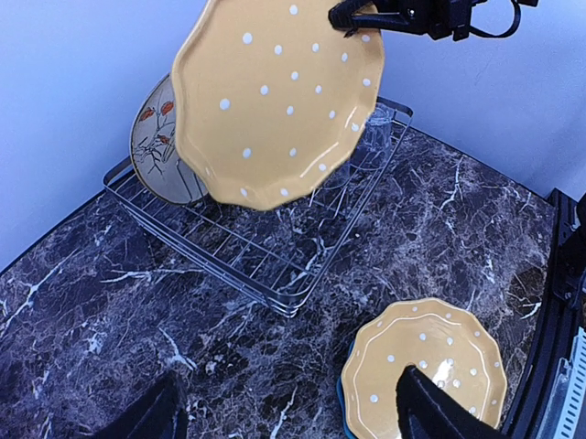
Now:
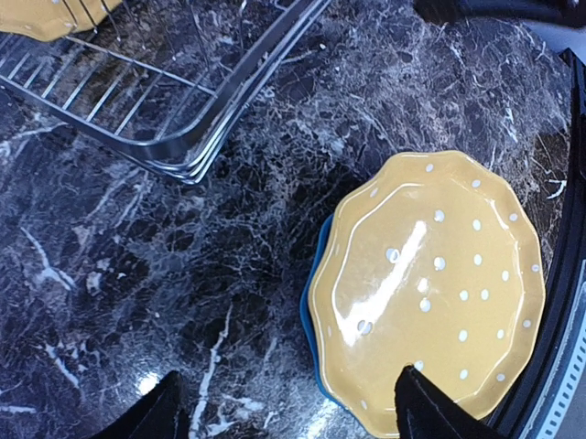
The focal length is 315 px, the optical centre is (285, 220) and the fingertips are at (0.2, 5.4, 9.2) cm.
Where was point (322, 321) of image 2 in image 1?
[348, 391]
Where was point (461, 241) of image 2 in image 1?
[438, 351]
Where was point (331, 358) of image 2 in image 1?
[353, 413]
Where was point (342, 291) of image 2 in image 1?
[360, 377]
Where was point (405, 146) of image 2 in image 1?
[407, 297]
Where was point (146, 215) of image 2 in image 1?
[249, 333]
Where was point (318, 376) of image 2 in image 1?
[345, 427]
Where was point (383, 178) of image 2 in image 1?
[384, 316]
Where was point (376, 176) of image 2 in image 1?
[380, 315]
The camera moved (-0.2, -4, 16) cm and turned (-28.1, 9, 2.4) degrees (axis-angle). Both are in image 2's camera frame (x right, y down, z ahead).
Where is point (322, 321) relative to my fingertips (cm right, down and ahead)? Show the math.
In image 1: (348, 391)
Lens distortion: too large to triangulate
Depth ~ 15.9 cm
Right of the camera ~ 1.9 cm
Down from the camera ~ 5.3 cm
From the fingertips = (right, down, depth) - fingertips = (1.9, 5.3, 15.9) - (0.2, 5.4, 9.2) = (1.7, -0.1, 6.7) cm
Would the fingertips close on that exact spot? no
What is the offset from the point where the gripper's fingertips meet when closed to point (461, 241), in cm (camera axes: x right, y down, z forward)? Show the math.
In image 1: (438, 351)
Lens distortion: too large to triangulate
Depth ~ 19.4 cm
Right of the camera ~ 12.2 cm
Down from the camera ~ 1.5 cm
From the fingertips = (right, down, depth) - fingertips = (12.2, 1.5, 19.4) - (0.2, 5.4, 9.2) = (12.0, -3.9, 10.2) cm
Would the fingertips close on that exact spot? no
